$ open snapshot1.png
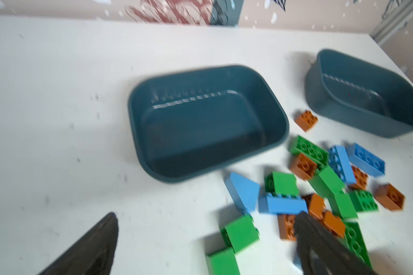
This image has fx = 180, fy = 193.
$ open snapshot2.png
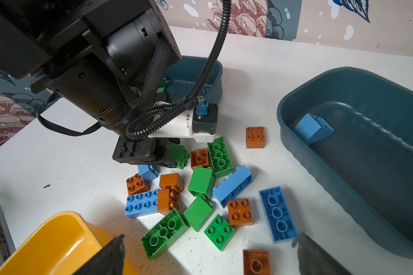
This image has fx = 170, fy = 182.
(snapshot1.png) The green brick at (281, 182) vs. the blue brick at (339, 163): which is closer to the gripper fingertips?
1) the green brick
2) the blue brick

1

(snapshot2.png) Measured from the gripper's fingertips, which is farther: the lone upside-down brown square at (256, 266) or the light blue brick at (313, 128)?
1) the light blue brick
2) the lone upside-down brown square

1

